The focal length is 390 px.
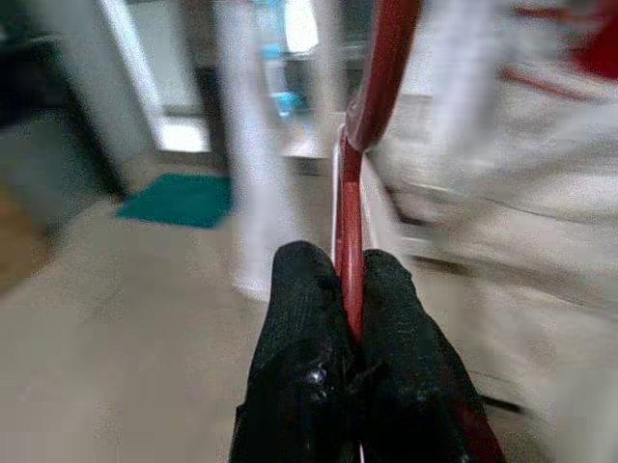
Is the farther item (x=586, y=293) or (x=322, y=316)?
(x=586, y=293)

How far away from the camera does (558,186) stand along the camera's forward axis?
0.294m

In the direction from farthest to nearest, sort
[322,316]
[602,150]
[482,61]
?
1. [482,61]
2. [602,150]
3. [322,316]

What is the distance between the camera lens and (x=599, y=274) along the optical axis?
12.36 inches

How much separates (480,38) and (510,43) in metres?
0.025

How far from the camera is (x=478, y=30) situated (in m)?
0.324

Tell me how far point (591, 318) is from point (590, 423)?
11.3 centimetres

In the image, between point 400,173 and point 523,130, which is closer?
point 523,130

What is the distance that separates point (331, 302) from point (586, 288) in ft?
1.184

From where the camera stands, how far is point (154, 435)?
31.95 inches

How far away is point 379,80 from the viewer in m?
0.063

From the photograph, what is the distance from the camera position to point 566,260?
12.74 inches

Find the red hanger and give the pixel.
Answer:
[372,107]

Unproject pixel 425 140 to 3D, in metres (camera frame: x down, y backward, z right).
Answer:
(-0.073, -0.333, 0.102)

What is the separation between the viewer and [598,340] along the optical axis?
0.351 meters

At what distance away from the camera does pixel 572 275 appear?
33.3 cm

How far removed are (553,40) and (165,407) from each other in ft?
3.057

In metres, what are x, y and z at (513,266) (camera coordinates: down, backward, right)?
(0.042, -0.379, 0.203)
